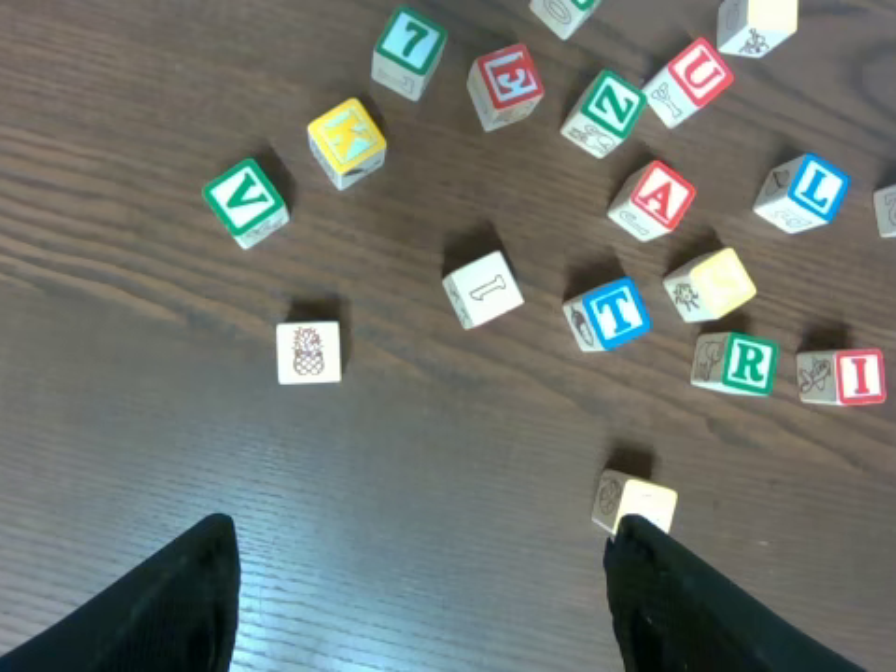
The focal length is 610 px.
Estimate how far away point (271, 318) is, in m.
0.327
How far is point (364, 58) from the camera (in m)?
0.341
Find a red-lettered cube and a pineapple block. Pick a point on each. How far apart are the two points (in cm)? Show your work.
Red-lettered cube: at (652, 202), depth: about 32.4 cm
Pineapple block: at (308, 338), depth: about 29.8 cm
Gap in the image plane: about 19.3 cm
Depth gap = 32.4 - 29.8 = 2.6 cm
Distance = sqrt(gap in the image plane^2 + depth gap^2) = sqrt(19.3^2 + 2.6^2) = 19.5 cm
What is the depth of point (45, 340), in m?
0.313
